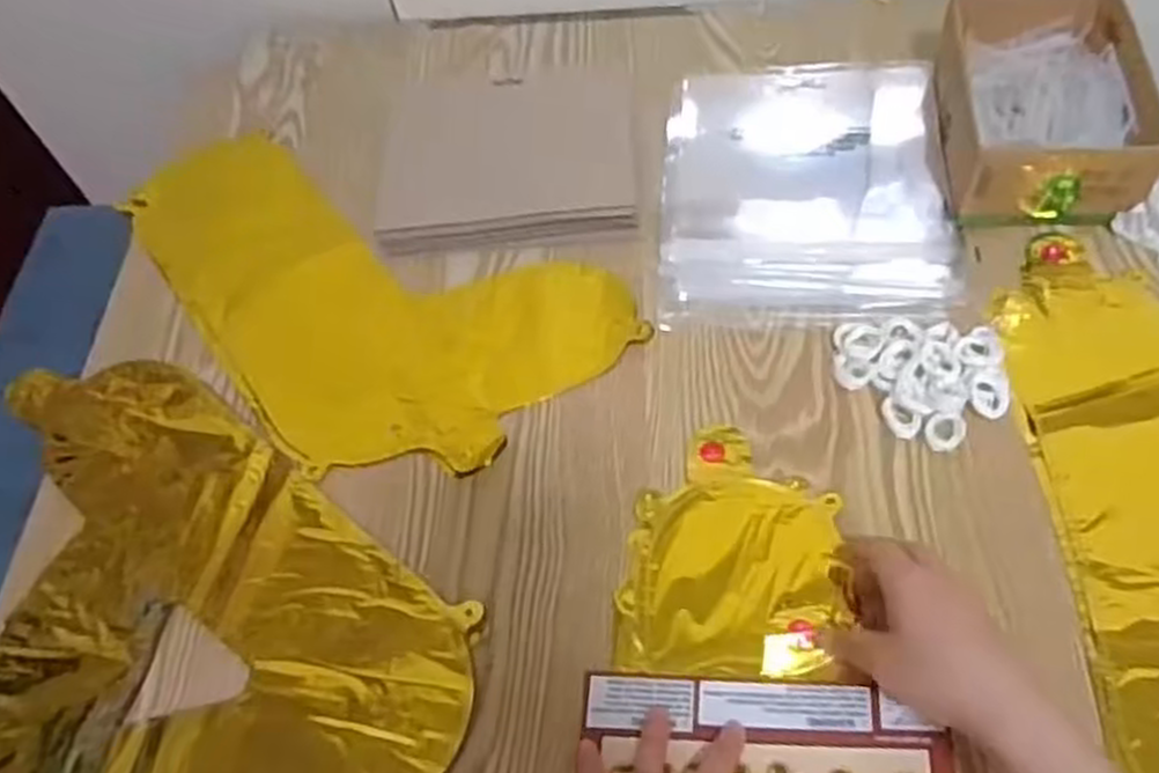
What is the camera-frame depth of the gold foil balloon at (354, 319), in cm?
64.9
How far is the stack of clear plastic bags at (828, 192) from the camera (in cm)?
68.9
